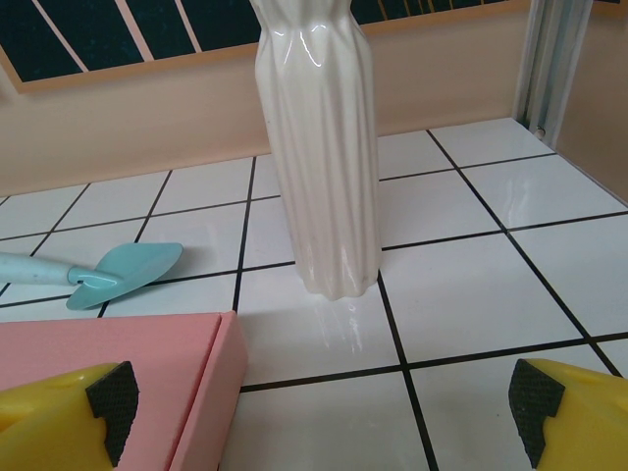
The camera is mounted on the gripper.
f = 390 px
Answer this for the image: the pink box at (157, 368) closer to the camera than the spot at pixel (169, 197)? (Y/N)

Y

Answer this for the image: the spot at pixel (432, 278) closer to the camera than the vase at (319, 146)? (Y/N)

N

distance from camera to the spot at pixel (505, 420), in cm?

17.9 centimeters

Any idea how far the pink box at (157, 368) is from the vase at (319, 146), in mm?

128 millimeters

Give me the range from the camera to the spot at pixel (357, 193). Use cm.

20.6 centimeters

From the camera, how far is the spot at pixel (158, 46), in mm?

410 millimeters

